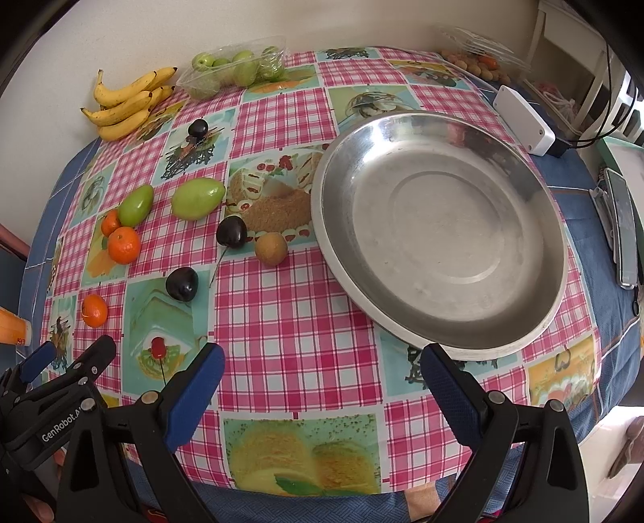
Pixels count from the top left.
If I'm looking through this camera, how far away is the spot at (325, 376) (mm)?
Roughly 165 mm.
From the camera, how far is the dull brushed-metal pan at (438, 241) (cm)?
Roughly 19 cm.
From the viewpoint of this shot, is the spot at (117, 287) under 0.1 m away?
No.
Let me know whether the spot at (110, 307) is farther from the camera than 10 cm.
Yes.
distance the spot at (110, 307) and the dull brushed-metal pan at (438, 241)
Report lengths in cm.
Roughly 34 cm.
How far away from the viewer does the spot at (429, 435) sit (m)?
Roughly 0.14 m.
